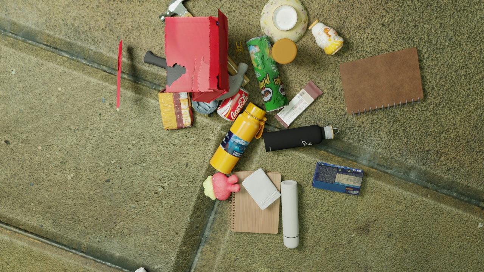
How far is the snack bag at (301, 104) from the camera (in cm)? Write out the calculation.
Edge pixels: (280, 122), (317, 86)
Physical span across the line of sight: about 16.1 cm
Span in the image = sqrt((317 - 280)^2 + (122 - 86)^2) = 52 px
Focal length: about 350 px
Depth = focal length * physical span / span in the image = 350 * 16.1 / 52 = 108.4 cm
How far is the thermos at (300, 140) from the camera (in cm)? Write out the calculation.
Edge pixels: (264, 142), (338, 130)
Physical span across the line of sight: about 23.3 cm
Span in the image = sqrt((338 - 264)^2 + (142 - 130)^2) = 75 px
Depth = focal length * physical span / span in the image = 350 * 23.3 / 75 = 108.7 cm
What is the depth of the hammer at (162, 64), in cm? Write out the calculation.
Edge pixels: (147, 52), (236, 93)
Physical span across the line of sight: about 29.6 cm
Span in the image = sqrt((236 - 147)^2 + (93 - 52)^2) = 98 px
Depth = focal length * physical span / span in the image = 350 * 29.6 / 98 = 105.7 cm
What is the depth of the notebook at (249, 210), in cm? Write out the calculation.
Edge pixels: (251, 171), (251, 232)
Physical span across the line of sight: about 20.5 cm
Span in the image = 232 - 171 = 61 px
Depth = focal length * physical span / span in the image = 350 * 20.5 / 61 = 117.6 cm
